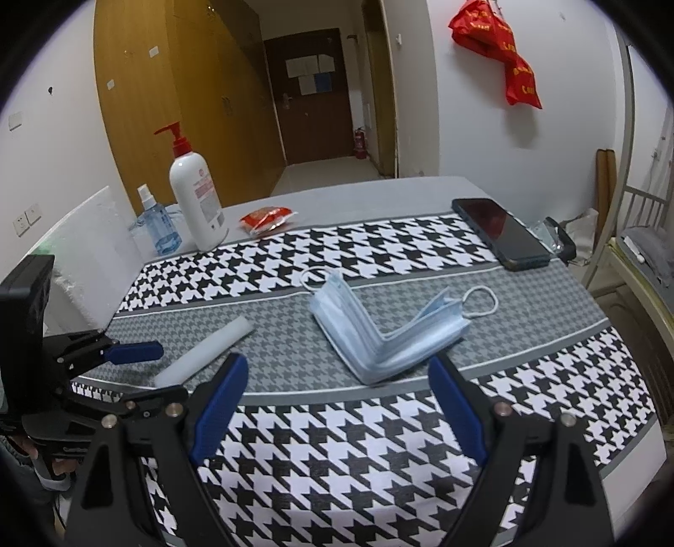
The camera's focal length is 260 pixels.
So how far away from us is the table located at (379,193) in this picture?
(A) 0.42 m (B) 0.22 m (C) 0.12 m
(A) 0.42 m
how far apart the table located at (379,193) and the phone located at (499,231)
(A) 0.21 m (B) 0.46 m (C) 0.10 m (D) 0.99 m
(A) 0.21 m
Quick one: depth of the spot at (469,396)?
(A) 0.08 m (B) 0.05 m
(A) 0.08 m
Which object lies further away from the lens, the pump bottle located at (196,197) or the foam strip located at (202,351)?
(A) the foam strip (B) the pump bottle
(B) the pump bottle
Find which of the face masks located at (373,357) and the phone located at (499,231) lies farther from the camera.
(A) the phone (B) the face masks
(A) the phone
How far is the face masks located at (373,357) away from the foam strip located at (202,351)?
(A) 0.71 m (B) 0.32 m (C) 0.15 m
(C) 0.15 m
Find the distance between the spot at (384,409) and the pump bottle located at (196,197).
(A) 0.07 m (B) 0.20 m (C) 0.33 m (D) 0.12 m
(C) 0.33 m
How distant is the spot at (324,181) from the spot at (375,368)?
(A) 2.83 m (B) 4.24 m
(A) 2.83 m
